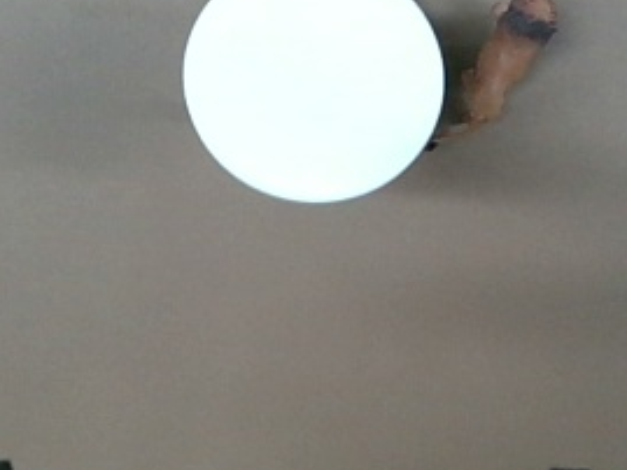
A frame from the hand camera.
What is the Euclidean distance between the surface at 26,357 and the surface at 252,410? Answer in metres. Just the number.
0.169

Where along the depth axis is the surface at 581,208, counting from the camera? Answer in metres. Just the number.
0.630

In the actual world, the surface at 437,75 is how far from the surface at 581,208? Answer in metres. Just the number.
0.263

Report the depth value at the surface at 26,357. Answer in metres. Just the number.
0.670

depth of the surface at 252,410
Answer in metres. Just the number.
0.674

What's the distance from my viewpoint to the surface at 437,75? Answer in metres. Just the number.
0.408

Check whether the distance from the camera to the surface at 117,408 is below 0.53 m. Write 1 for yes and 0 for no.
0

